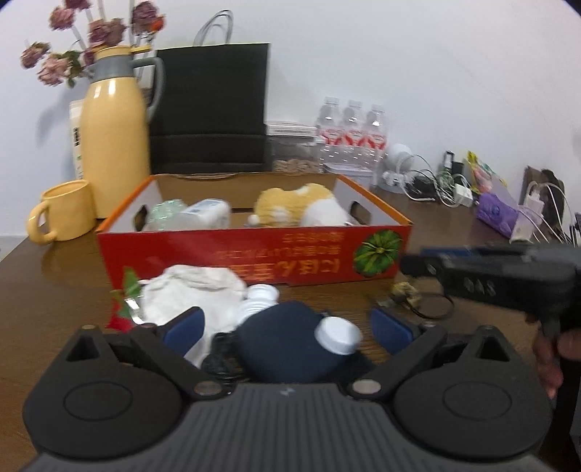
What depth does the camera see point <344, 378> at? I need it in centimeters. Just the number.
14.6

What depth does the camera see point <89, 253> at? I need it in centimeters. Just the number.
30.9

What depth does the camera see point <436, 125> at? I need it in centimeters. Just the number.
68.2

